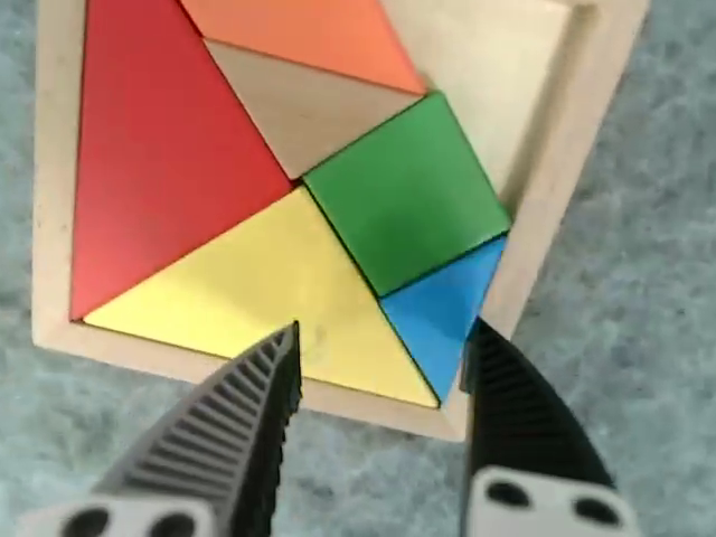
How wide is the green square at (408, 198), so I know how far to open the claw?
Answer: 3.3 centimetres
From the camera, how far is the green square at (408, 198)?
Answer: 10.8 centimetres
